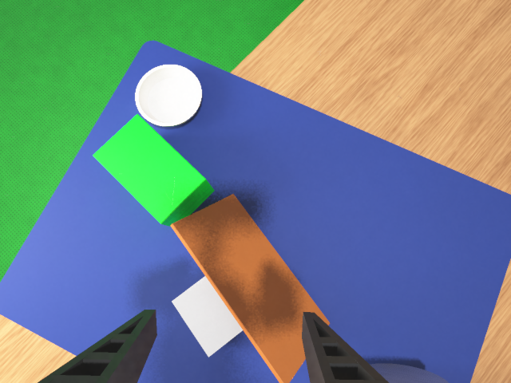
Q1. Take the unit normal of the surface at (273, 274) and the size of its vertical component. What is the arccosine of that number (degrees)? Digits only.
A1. 42

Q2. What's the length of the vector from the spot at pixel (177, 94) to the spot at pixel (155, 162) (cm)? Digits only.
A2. 9.9

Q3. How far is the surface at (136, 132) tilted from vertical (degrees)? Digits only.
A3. 90

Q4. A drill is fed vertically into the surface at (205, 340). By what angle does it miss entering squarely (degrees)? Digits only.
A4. 0

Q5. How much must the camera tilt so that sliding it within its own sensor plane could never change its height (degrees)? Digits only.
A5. 10

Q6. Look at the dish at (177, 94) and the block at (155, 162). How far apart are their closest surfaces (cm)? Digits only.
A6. 0.6

